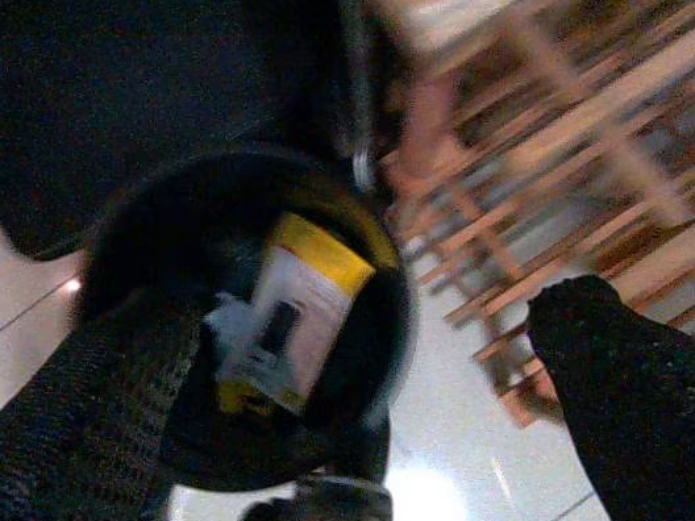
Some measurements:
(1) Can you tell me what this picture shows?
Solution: A blurry view down into a round black container with a yellow and white package inside, beside a wooden slatted structure on a shiny pale floor.
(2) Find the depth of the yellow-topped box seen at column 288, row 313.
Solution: About 0.515 m.
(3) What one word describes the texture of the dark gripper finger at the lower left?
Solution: Mesh
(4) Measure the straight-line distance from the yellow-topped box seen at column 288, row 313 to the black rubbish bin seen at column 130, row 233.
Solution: 0.169 m or so.
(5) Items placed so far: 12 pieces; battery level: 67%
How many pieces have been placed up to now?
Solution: 12 pieces
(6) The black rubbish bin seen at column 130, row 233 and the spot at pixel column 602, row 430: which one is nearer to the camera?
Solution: It's the spot at pixel column 602, row 430.
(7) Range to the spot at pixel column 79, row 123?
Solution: About 0.420 m.
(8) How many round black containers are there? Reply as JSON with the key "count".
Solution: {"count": 1}
